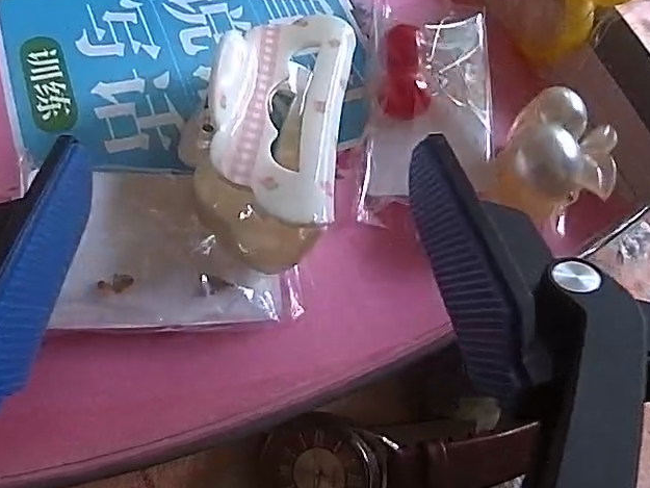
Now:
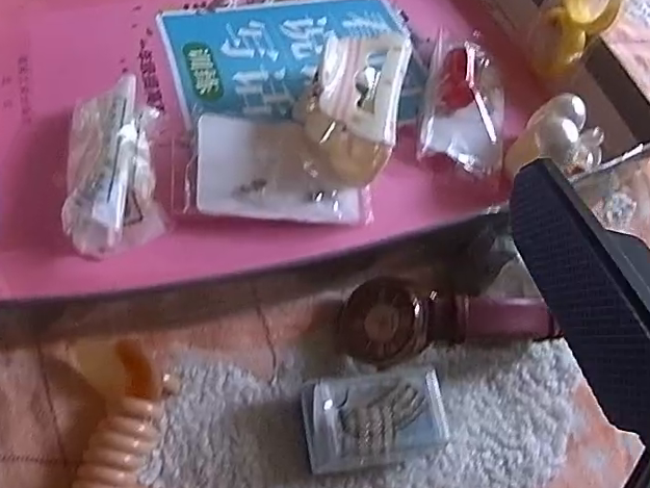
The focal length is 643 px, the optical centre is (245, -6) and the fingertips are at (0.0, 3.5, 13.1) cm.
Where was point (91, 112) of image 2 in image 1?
out of view
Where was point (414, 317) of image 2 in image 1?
[367, 472]
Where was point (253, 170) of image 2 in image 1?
[114, 257]
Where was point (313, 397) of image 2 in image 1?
out of view
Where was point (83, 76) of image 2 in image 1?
out of view
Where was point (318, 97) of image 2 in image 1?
[212, 132]
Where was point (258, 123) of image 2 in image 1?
[124, 173]
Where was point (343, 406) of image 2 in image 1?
out of view
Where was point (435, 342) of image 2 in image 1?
out of view
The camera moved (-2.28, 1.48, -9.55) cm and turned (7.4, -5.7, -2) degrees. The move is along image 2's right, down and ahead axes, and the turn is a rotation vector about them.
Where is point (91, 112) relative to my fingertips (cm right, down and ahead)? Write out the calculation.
In image 1: out of view, so can't triangulate
Depth by eye ≈ 23.3 cm
Right of the camera ≈ -5.8 cm
Down from the camera ≈ 4.4 cm
From the fingertips = (right, down, depth) − fingertips = (-5.8, 4.4, 23.3) − (0.0, 3.5, 13.1) = (-5.8, 0.9, 10.2) cm
Would closing now pinch that exact spot? no
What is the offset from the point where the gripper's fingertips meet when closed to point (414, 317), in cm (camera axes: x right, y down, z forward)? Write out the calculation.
In image 1: (367, 472)
Lens distortion: too large to triangulate
Depth by eye ≈ 18.9 cm
Right of the camera ≈ 5.6 cm
Down from the camera ≈ 10.7 cm
From the fingertips = (right, down, depth) − fingertips = (5.6, 10.7, 18.9) − (0.0, 3.5, 13.1) = (5.6, 7.2, 5.8) cm
Would closing now pinch that exact spot? no
